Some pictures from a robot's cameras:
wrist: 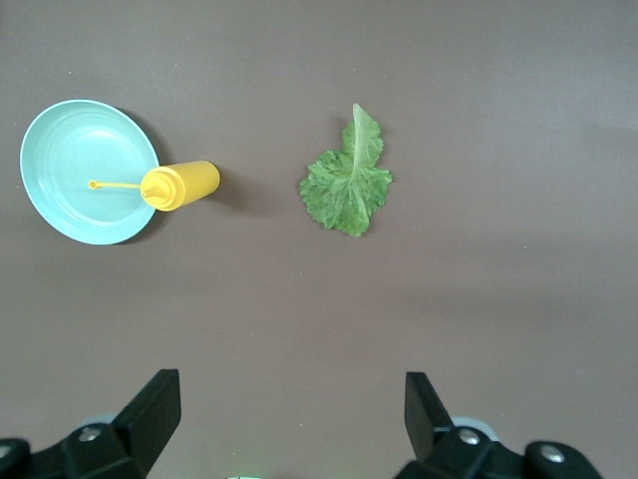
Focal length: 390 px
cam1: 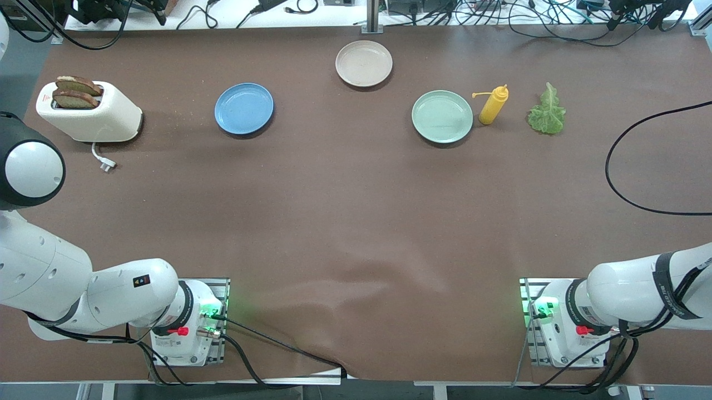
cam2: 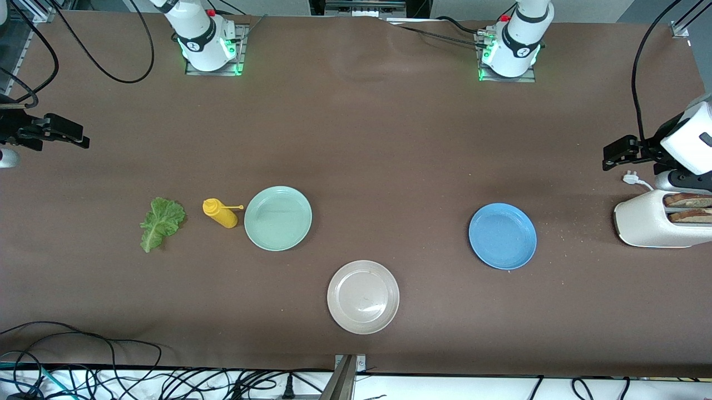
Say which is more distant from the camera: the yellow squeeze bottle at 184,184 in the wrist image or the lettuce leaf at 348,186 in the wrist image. the lettuce leaf
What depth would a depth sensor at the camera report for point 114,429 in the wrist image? 0.112 m
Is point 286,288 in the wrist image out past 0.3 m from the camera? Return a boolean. true
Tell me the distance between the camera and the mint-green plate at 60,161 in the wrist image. 0.544 m
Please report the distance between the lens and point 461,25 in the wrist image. 0.484 m
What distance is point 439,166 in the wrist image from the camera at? 0.528 m
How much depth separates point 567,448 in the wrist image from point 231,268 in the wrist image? 0.483 m
